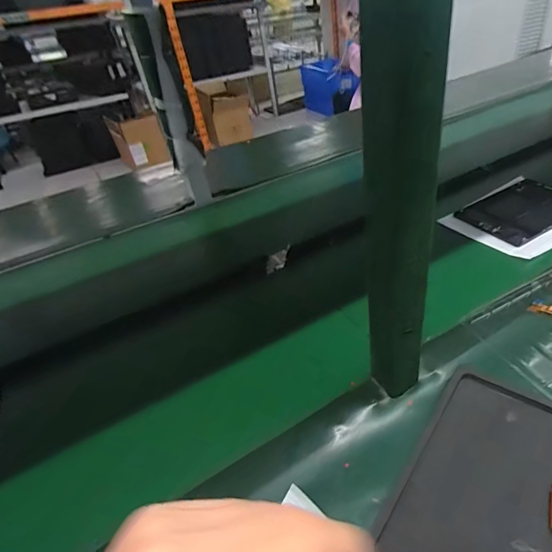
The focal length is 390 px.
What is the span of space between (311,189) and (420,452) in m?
0.872

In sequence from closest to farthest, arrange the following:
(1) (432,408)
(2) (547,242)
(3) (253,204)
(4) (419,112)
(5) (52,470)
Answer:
1. (4) (419,112)
2. (1) (432,408)
3. (5) (52,470)
4. (2) (547,242)
5. (3) (253,204)

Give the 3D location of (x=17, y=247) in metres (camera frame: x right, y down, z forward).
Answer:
(-0.883, -0.089, 1.534)

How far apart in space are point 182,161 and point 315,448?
706 mm

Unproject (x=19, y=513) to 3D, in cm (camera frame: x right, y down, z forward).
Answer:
(-26.3, 25.0, 43.3)

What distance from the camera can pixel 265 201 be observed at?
1.107 metres

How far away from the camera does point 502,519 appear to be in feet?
1.051

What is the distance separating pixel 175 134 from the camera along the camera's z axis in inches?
34.62

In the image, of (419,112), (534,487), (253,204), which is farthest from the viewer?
(253,204)

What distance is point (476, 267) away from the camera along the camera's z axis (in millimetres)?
625

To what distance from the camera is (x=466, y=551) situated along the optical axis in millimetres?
306

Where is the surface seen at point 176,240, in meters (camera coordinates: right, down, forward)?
(-0.231, -0.081, 1.009)

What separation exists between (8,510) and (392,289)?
46.3cm

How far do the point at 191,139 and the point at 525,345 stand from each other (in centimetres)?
76.4

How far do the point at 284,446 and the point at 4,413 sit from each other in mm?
402

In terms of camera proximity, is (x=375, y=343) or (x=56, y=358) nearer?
(x=375, y=343)

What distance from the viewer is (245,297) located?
79.3 centimetres

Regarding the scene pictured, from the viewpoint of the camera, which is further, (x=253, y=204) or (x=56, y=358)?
(x=253, y=204)

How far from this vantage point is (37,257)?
3.093ft

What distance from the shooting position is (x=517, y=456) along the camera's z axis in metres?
0.357

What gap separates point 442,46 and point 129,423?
19.21 inches

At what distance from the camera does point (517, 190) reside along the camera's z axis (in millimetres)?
792
